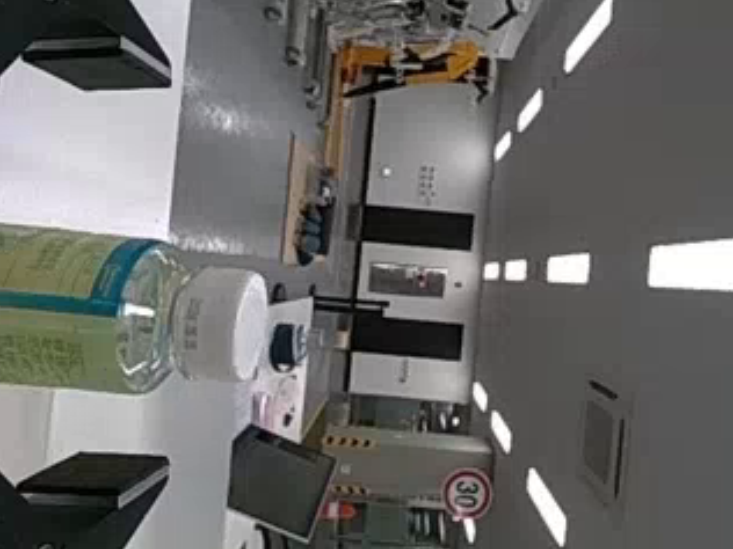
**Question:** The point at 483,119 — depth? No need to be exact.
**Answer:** approx. 8.4 m

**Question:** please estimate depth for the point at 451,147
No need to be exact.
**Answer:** approx. 8.3 m

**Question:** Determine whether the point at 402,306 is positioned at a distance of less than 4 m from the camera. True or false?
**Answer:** false

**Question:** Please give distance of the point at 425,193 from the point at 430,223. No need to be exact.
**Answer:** approx. 0.5 m

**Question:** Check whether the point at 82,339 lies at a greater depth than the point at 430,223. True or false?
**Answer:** false

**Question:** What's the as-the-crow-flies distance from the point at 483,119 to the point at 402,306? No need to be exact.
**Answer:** approx. 3.5 m

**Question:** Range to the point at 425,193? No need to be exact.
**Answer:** approx. 8.2 m

